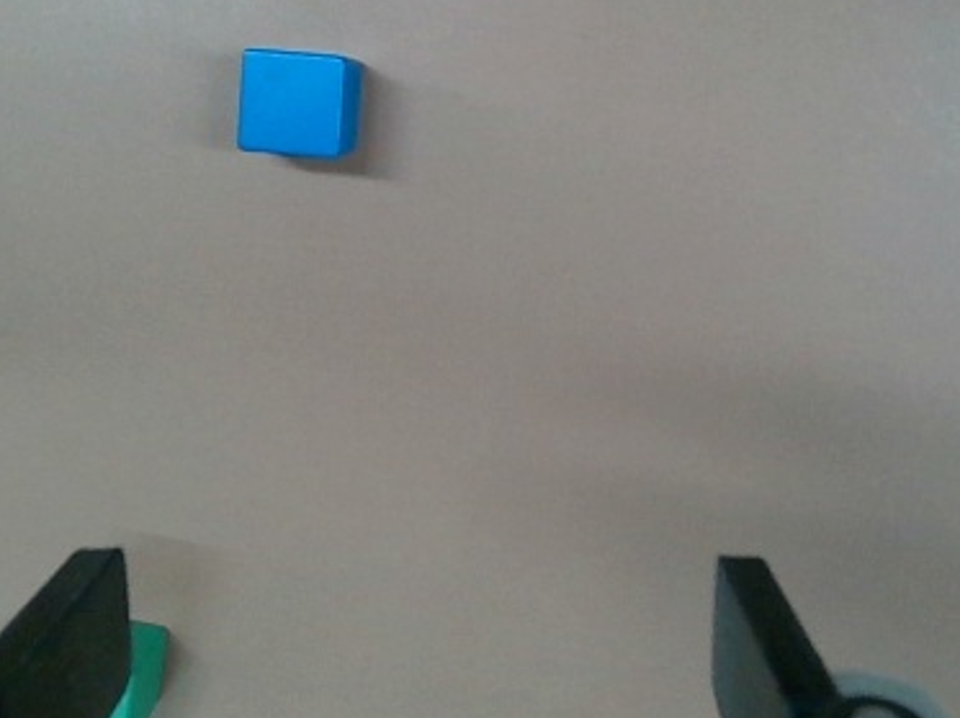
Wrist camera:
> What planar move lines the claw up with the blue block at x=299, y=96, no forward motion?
left 8.0 cm, up 8.1 cm
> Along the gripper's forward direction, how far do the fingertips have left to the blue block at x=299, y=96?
32.1 cm
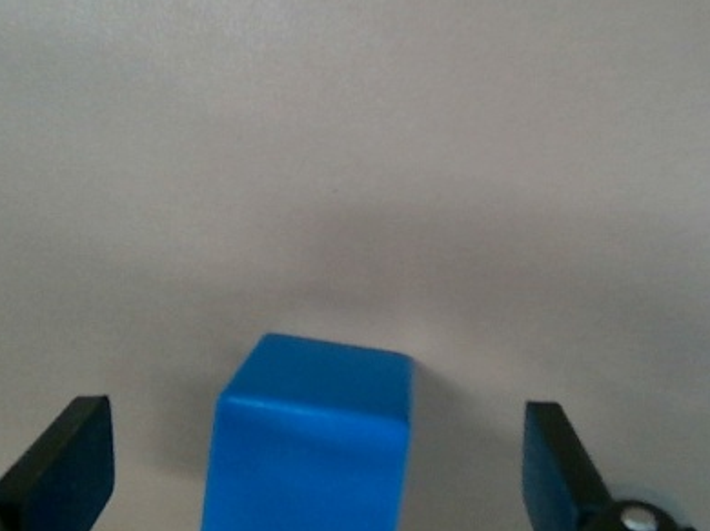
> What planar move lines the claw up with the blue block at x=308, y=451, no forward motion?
left 0.5 cm, down 1.3 cm
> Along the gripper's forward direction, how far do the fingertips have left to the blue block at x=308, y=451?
0.9 cm
